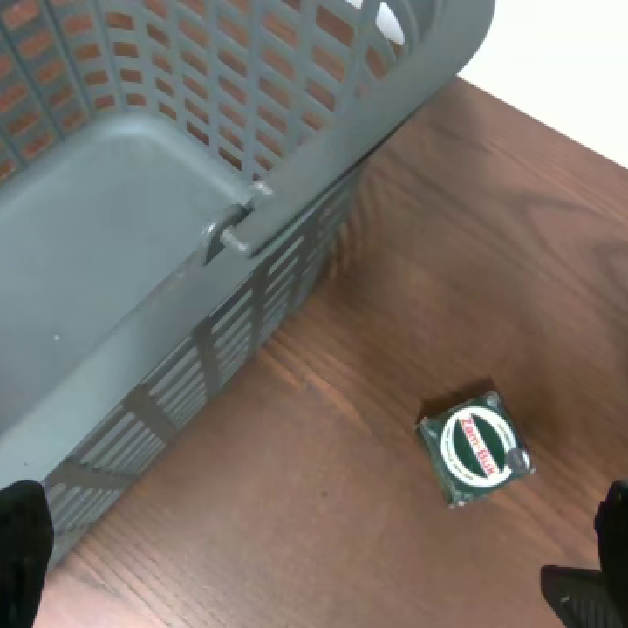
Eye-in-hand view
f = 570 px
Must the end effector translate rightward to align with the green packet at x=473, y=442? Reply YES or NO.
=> YES
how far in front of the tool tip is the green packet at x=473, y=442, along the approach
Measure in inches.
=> I'd say 9.9 in.
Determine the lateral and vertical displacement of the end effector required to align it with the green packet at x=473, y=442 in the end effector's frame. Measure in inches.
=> Go 4.3 in right and 7.3 in down.
